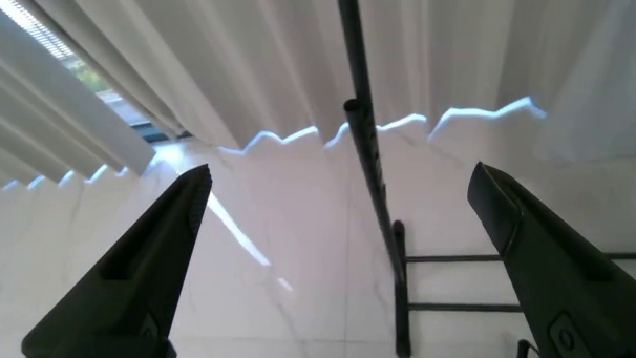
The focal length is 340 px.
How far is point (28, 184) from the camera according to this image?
180.9 centimetres

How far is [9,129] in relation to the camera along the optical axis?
4.998 ft

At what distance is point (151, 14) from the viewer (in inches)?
40.70

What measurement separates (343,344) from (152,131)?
1342mm

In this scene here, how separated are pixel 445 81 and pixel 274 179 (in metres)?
0.733

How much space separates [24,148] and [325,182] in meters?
1.486

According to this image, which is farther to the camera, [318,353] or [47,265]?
[47,265]

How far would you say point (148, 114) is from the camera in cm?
147.7

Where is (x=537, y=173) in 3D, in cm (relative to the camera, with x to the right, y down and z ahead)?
(71.2, -1.7, 111.1)

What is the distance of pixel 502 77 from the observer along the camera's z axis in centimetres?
115.4

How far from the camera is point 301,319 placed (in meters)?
1.049

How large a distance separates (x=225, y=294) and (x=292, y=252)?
272 mm

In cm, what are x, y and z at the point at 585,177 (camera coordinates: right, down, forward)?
(83.0, -0.3, 106.6)

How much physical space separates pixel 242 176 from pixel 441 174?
789 mm

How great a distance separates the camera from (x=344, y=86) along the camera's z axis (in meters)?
1.242

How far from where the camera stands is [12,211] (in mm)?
1713

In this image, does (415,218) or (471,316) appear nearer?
(471,316)

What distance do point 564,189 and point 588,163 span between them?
0.414 ft

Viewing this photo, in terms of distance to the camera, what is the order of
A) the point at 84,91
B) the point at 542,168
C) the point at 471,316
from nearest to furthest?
the point at 471,316 < the point at 542,168 < the point at 84,91

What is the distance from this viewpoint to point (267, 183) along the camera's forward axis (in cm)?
139.1

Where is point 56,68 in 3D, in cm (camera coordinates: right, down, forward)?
(-98.3, -41.4, 125.8)

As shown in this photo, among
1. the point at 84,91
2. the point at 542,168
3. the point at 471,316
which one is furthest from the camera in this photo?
the point at 84,91

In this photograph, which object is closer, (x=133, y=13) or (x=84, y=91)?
(x=133, y=13)
